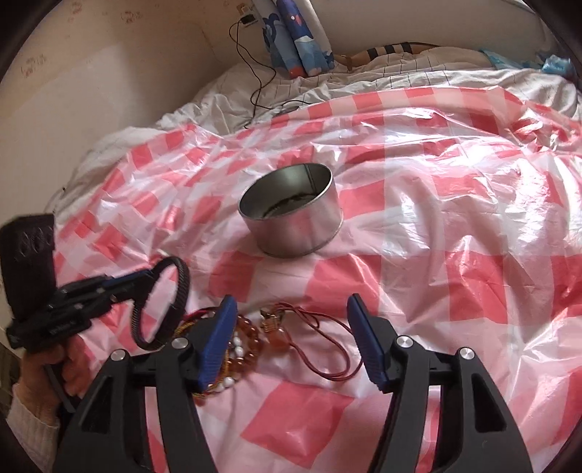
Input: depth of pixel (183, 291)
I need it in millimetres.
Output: It's 132 mm away.
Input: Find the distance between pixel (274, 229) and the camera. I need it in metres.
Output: Approximately 0.194 m.
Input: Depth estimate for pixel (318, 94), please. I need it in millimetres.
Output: Looks like 579 mm.
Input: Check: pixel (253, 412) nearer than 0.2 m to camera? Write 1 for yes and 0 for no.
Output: 1
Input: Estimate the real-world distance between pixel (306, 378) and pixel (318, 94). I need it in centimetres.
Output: That's roughly 71.6 cm.
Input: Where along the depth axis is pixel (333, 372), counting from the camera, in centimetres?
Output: Roughly 12.9 cm from the viewpoint.
